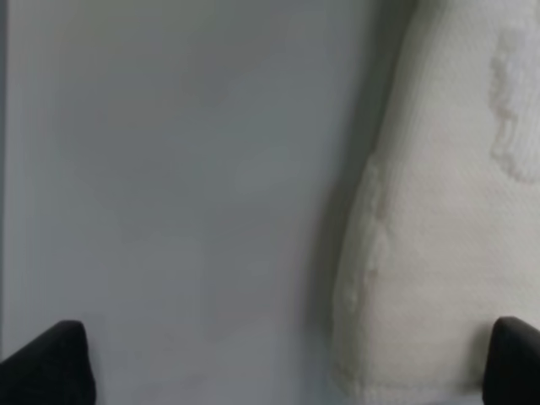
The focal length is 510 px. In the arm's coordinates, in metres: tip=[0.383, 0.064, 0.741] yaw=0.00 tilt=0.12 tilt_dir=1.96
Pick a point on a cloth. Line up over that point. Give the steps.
Cloth: at (441, 253)
Spot straight below the gripper: (282, 309)
Gap right in the image ≈ 0.033 m
Gap up in the image ≈ 0.022 m
Image right, in the arm's axes = (cos(yaw), sin(yaw)) = (cos(0.00), sin(0.00)) = (1.000, 0.000)
Image up, in the arm's axes = (-sin(yaw), cos(yaw)) = (0.000, 1.000)
Move = gap right × image right + gap up × image up = 0.033 × (1.000, 0.000) + 0.022 × (0.000, 1.000) = (0.033, 0.022) m
Goal = tip + move = (0.383, 0.064) + (0.033, 0.022) = (0.416, 0.086) m
Distance to move = √(0.033² + 0.022²) = 0.040 m
Already lined up (within 0.02 m)? 0.040 ≥ 0.02, so no
